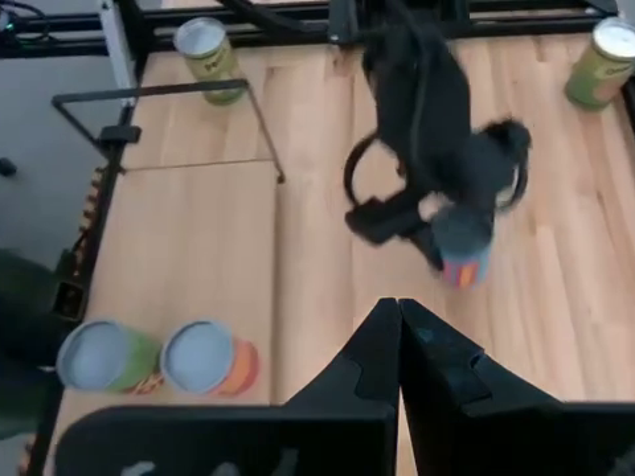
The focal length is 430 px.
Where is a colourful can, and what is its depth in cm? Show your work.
Location: (109, 352)
Edges: (108, 390), (112, 322)
Span in the image = √((112 − 108)² + (390 − 322)²) = 68 px
Actual span ≈ 6.0 cm
Depth = focal length × actual span / span in the image = 430 × 6.0 / 68 = 37.9 cm
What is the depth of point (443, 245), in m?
0.393
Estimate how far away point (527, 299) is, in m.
0.510
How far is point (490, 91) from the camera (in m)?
0.635
